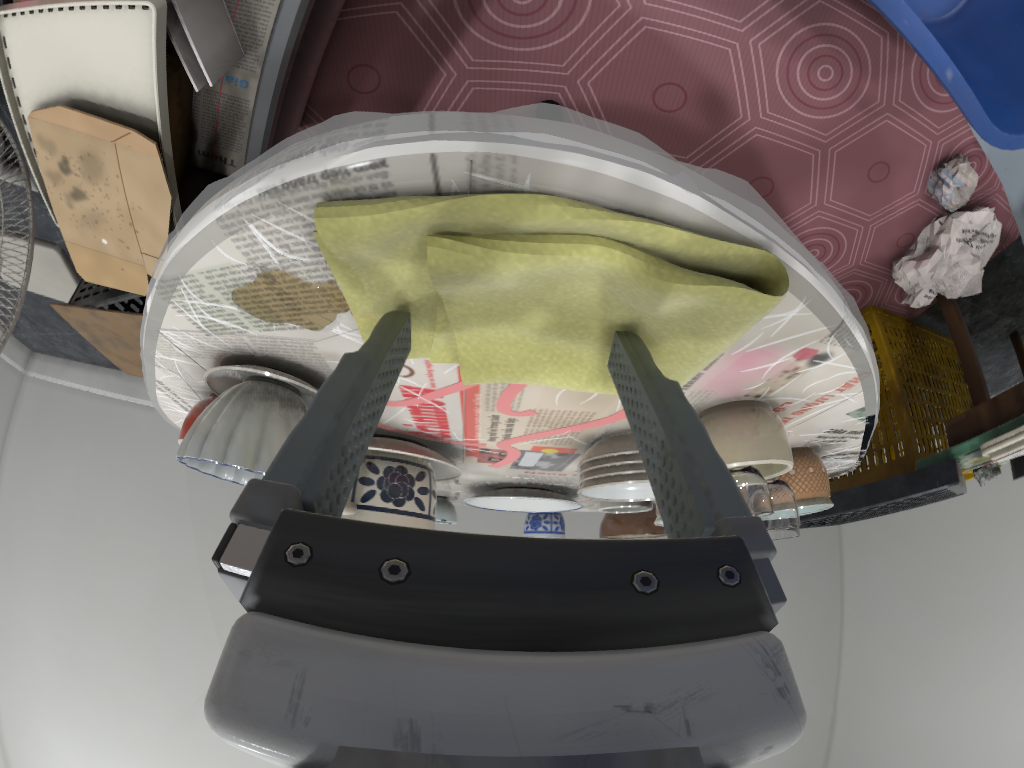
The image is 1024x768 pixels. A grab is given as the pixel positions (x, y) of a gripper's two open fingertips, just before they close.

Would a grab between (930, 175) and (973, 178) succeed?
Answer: Yes

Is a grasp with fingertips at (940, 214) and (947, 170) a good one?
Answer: No

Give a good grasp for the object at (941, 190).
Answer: [[934, 200], [971, 158]]

